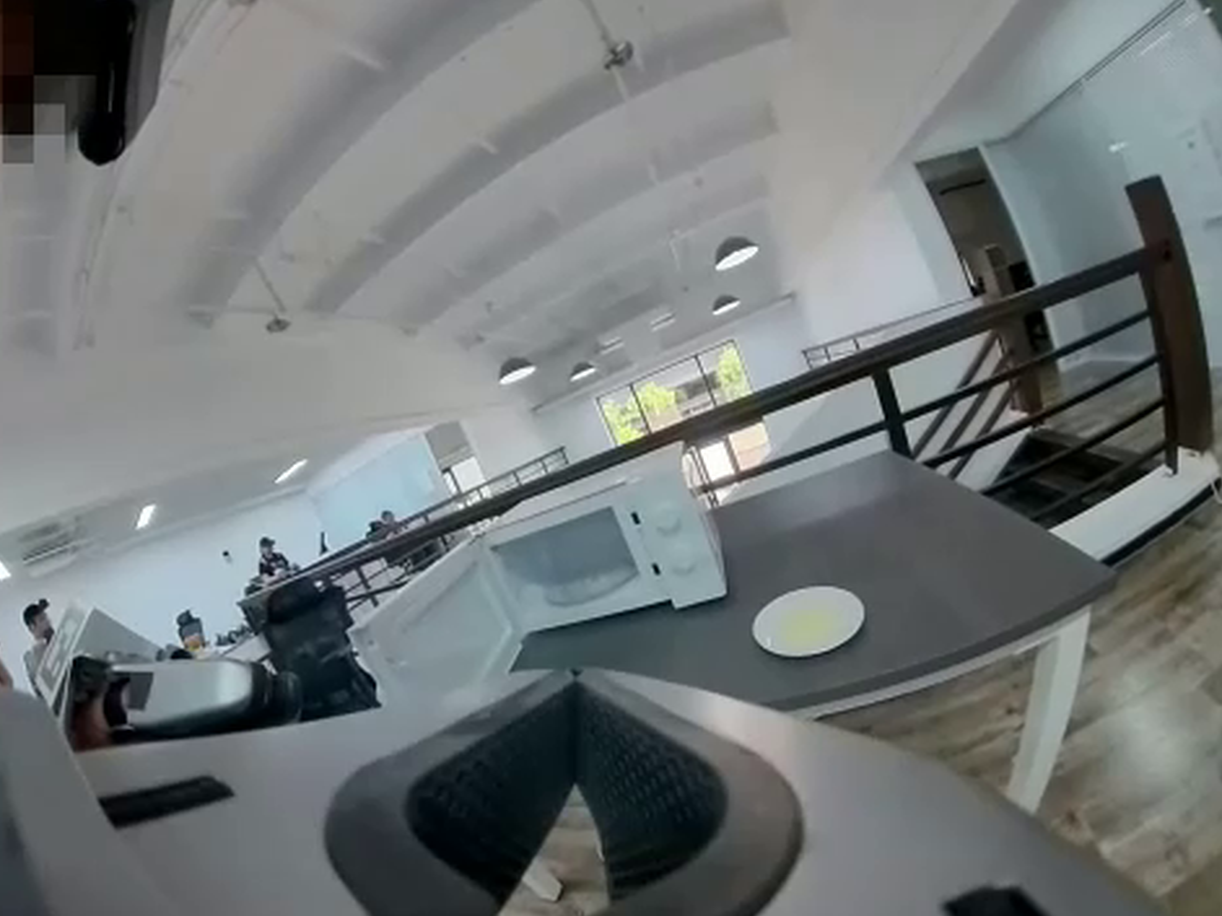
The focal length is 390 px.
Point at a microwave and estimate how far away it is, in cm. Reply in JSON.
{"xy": [626, 538], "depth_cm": 71.1}
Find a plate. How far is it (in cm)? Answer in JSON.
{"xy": [810, 621], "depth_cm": 49.2}
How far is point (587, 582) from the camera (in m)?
0.826
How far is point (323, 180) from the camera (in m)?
2.252
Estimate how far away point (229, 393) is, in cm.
312.1
